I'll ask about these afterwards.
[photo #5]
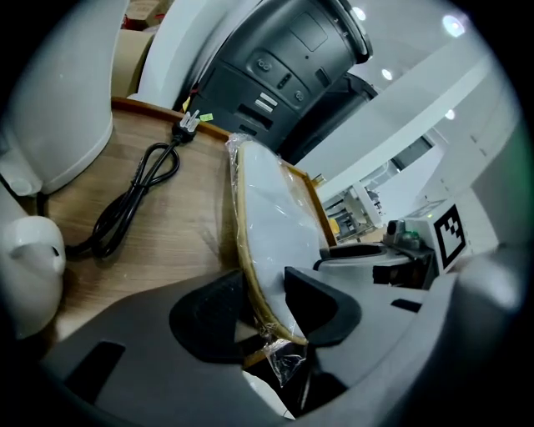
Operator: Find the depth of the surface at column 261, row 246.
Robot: 0.111 meters
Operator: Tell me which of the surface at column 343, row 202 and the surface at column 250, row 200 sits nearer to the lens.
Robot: the surface at column 250, row 200
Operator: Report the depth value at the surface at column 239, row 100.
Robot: 0.451 meters
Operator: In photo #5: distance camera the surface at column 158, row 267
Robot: 0.078 meters
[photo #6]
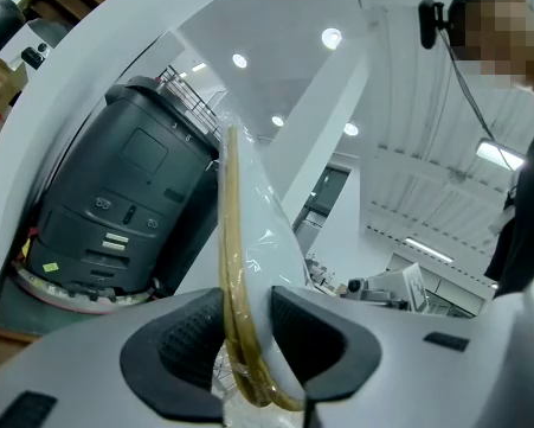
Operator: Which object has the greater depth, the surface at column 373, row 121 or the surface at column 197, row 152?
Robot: the surface at column 373, row 121
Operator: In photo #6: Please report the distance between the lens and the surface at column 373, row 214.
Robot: 4.375 meters
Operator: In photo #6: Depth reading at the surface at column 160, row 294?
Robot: 0.945 meters
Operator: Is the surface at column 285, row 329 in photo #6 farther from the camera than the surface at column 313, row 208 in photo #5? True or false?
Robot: false
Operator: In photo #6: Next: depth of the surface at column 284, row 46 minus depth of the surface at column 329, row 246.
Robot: -2.921 meters
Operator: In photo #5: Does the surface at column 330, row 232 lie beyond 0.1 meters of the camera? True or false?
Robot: true
